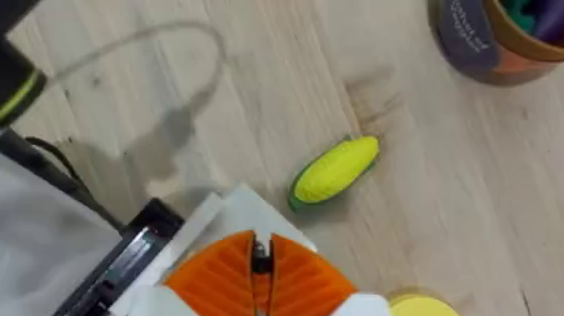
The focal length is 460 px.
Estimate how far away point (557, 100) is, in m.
0.408
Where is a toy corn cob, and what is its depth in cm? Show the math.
Location: (327, 176)
Edge pixels: (289, 201), (378, 142)
Size in the image = √((378 - 289)² + (201 - 142)²) = 107 px
Actual size ≈ 8.7 cm
Depth = focal length × actual size / size in the image = 460 × 8.7 / 107 = 37.4 cm
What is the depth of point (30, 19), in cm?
37.8
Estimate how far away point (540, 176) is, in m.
0.411
